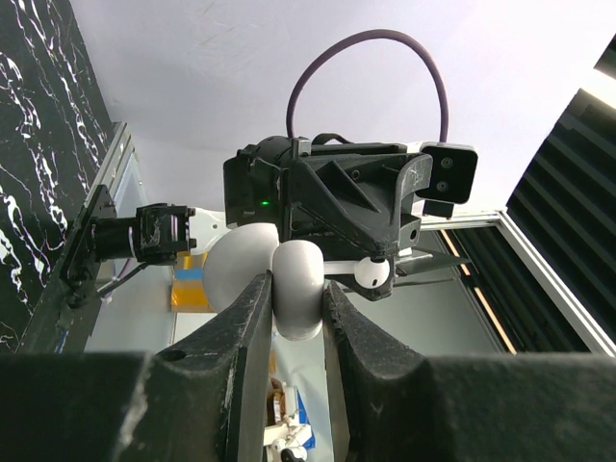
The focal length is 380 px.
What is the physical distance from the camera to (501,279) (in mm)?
2703

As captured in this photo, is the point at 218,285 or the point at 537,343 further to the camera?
the point at 537,343

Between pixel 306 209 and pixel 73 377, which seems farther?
pixel 306 209

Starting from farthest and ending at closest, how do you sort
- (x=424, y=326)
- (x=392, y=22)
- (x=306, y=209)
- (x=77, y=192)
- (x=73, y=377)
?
1. (x=424, y=326)
2. (x=392, y=22)
3. (x=77, y=192)
4. (x=306, y=209)
5. (x=73, y=377)

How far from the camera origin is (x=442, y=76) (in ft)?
2.40

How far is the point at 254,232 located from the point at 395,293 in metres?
2.99

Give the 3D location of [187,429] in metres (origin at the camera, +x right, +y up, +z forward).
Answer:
(-0.014, -0.024, 0.046)

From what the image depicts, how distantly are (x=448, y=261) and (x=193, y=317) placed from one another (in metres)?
0.77

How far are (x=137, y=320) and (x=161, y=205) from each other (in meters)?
0.31

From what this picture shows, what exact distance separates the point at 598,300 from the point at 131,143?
7.524 ft

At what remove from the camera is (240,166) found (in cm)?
34.4

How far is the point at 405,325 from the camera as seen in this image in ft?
9.13

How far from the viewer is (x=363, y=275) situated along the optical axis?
17.6 centimetres

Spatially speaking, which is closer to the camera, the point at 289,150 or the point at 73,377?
the point at 73,377

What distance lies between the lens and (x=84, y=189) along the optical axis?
54.4 cm

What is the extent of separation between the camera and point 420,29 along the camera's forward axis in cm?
66.4

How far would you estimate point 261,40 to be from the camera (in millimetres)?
651

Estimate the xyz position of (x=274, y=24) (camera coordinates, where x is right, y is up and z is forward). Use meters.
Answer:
(-0.044, 0.354, 0.634)

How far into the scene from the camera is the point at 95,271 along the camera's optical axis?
549 mm

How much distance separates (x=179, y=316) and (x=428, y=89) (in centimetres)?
89.5

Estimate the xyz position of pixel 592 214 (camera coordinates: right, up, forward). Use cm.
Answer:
(148.5, 9.9, 189.7)

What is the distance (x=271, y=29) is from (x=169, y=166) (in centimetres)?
35.7

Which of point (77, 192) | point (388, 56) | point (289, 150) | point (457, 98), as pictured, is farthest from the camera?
point (457, 98)
